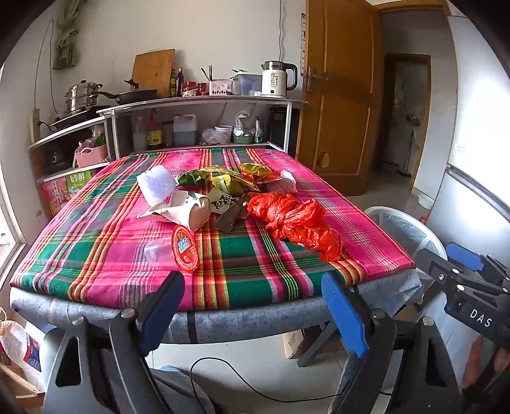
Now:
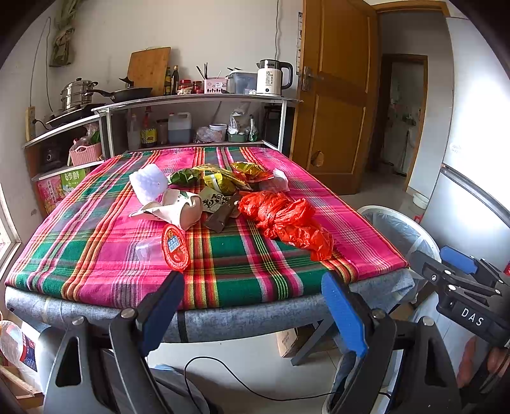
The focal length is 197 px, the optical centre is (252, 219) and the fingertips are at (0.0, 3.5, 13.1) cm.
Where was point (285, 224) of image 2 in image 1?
[294, 224]
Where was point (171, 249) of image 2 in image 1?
[181, 250]
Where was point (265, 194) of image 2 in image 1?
[274, 195]
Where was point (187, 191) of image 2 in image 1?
[196, 192]
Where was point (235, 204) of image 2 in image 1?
[244, 205]
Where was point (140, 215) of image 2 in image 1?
[148, 216]
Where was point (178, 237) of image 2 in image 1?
[187, 238]
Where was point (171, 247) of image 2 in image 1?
[181, 248]
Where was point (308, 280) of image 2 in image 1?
[317, 280]
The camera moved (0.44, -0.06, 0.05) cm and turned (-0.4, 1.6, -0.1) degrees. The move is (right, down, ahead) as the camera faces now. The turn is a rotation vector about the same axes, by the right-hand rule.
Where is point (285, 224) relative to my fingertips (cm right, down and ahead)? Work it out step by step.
Same point in image 1: (294, 224)
Lens distortion: small
Corrected for the turn = (294, 224) rotated by (0.4, -1.6, 0.1) degrees = (288, 223)
Shift in x = 288 − 285 = 3 px, too small to triangulate
Depth by eye ≈ 20.7 cm
Right of the camera = (x − centre x) × depth ÷ focal length = (285 − 252) × 20.7 ÷ 197 = 3.5 cm
Down from the camera = (y − centre y) × depth ÷ focal length = (224 − 219) × 20.7 ÷ 197 = 0.5 cm
Offset = (right, down, depth) − fingertips = (3.5, 0.5, 20.7) − (0.0, 3.5, 13.1) = (3.5, -3.0, 7.6) cm
Between the fingers? no
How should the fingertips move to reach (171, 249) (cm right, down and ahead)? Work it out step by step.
Same point in image 1: (181, 250)
Lens distortion: small
Corrected for the turn = (181, 250) rotated by (0.4, -1.6, 0.1) degrees = (175, 249)
Shift in x = 175 − 171 = 4 px, too small to triangulate
Depth by eye ≈ 16.8 cm
Right of the camera ≈ -7.4 cm
Down from the camera ≈ 2.8 cm
Offset = (right, down, depth) − fingertips = (-7.4, 2.8, 16.8) − (0.0, 3.5, 13.1) = (-7.4, -0.7, 3.7) cm
Between the fingers? no
